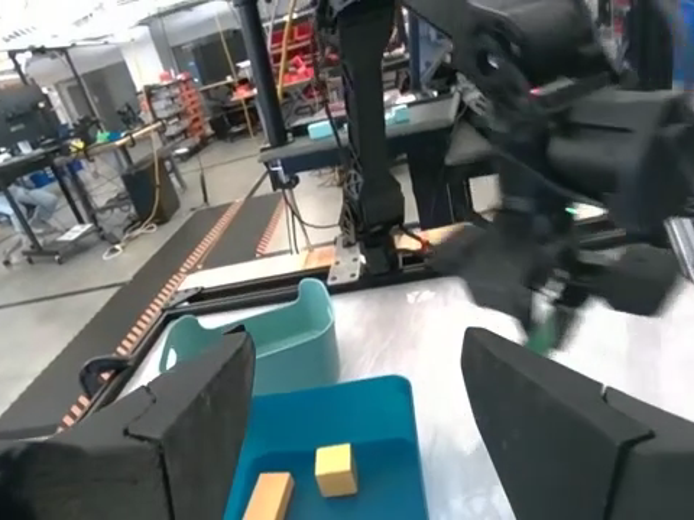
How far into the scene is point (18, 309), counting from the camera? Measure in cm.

333.0 centimetres.

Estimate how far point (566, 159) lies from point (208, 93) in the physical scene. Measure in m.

5.693 metres.

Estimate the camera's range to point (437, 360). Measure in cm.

53.9 centimetres.

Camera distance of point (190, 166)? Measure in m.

5.456 metres.

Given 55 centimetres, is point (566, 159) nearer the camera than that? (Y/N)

Y.

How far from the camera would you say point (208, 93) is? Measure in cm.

538.3 centimetres.

